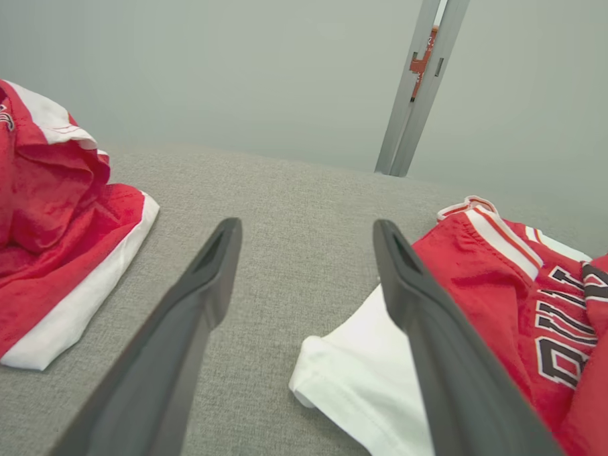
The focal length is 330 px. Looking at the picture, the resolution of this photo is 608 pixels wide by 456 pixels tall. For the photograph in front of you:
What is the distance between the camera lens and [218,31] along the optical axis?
60.8cm

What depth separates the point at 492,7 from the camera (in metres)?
0.57

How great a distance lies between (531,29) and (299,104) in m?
0.46

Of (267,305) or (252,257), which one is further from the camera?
(252,257)

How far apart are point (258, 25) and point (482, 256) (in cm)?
59.3

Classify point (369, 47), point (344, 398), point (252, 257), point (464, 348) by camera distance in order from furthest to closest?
1. point (369, 47)
2. point (252, 257)
3. point (344, 398)
4. point (464, 348)

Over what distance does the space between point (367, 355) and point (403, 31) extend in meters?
0.61

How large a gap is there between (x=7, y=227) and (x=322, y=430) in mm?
213

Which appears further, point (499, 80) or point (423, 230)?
point (499, 80)

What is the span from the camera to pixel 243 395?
0.19 metres

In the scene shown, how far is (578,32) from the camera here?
22.90 inches

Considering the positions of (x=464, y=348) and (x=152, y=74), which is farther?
(x=152, y=74)

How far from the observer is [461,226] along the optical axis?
23.8 cm

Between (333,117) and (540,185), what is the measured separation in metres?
0.52

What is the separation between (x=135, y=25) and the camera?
1.985 ft

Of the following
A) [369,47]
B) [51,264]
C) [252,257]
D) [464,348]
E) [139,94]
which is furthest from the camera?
[139,94]

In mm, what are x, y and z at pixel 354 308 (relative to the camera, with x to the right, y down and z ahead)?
(37, 59, 244)

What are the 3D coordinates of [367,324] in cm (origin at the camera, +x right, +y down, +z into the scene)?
(4.3, 6.6, 22.8)

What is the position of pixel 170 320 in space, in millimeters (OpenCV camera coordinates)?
(-29, 20, 70)

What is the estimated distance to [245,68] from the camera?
647 mm

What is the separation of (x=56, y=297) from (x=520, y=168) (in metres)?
0.87

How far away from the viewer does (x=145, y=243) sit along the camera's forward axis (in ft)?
0.87

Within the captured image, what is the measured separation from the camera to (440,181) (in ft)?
2.53
